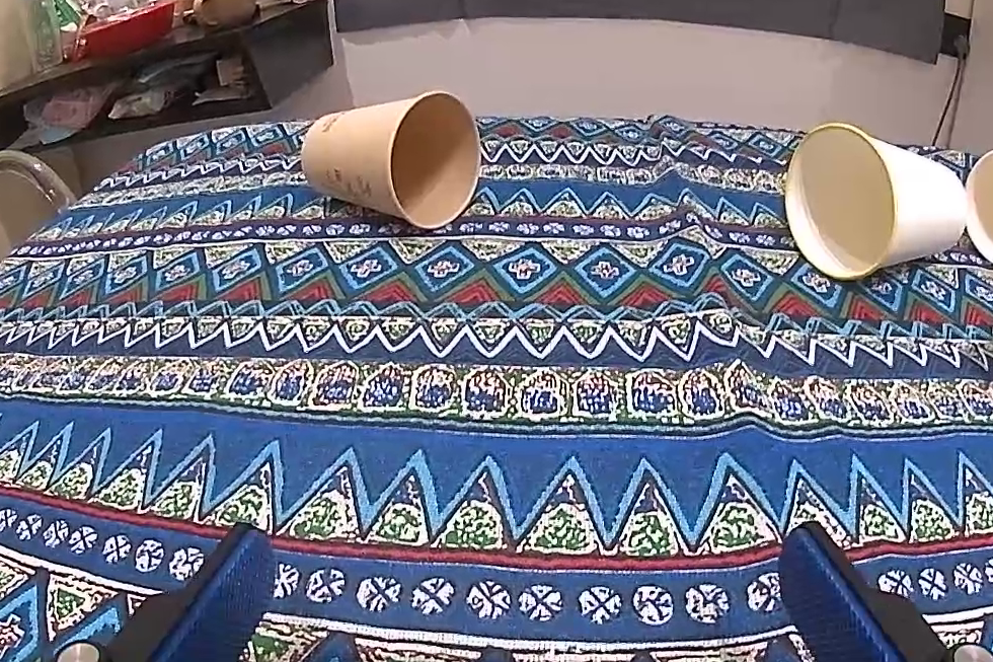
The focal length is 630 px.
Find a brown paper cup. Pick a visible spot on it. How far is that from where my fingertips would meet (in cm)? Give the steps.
Where the fingertips would meet: pixel (521, 516), depth: about 13.1 cm
Brown paper cup: pixel (409, 157), depth: about 33.8 cm
Ahead = object depth - fingertip depth = 33.8 - 13.1 = 20.7 cm
Right of the fingertips: about -6.4 cm
Down from the fingertips: about -14.6 cm
Distance = sqrt(ahead^2 + right^2 + down^2) = sqrt(20.7^2 + (-6.4)^2 + (-14.6)^2) = 26.1 cm
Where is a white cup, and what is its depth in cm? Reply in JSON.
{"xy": [865, 203], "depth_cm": 26.2}
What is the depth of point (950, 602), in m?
0.14
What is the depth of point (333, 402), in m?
0.21
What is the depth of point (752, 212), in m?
0.34
